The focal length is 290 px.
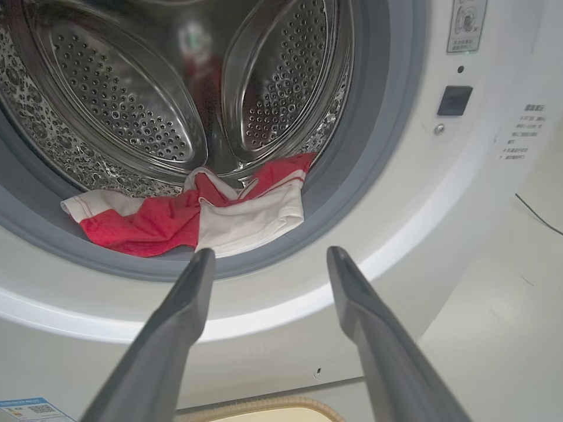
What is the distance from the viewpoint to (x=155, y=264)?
10.74 inches

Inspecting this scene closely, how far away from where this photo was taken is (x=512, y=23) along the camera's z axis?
0.200m

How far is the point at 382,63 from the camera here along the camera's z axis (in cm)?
20.8

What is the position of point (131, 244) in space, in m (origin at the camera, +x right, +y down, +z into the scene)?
(-0.139, 0.031, 0.255)

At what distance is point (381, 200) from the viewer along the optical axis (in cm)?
27.1

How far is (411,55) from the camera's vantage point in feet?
0.678

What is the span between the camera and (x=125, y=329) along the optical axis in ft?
0.912

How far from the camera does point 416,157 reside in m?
0.252

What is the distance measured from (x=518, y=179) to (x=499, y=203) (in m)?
0.025

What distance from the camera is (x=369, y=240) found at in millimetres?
290

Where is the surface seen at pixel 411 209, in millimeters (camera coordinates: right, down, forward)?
(123, -1, 277)

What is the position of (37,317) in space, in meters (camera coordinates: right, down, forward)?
(-0.226, 0.099, 0.242)

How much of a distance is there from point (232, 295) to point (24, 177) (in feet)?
0.708

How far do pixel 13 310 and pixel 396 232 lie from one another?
0.366 meters

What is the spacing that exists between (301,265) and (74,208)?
216 millimetres

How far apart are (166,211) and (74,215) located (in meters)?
0.081

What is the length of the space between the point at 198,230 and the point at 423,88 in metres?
0.233

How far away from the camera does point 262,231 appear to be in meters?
0.287
